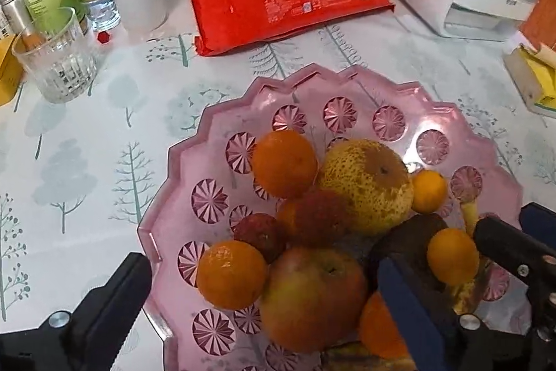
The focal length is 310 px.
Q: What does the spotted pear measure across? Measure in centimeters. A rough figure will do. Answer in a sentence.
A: The span of the spotted pear from edge to edge is 7 cm.
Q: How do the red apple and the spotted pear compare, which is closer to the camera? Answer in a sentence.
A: Comparing the red apple and the spotted pear, the smaller distance from the camera belongs to the red apple.
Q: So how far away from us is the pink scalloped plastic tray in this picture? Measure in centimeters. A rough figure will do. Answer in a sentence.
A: The pink scalloped plastic tray lies at roughly 20 cm from the camera.
